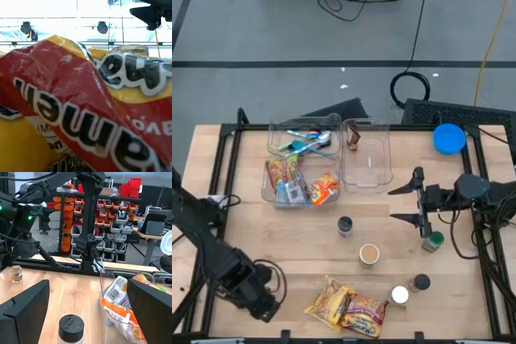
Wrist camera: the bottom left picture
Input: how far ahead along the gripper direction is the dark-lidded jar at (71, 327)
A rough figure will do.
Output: Estimated 0.11 m.
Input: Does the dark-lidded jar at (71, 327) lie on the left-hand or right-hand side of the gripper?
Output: From what I can see, left.
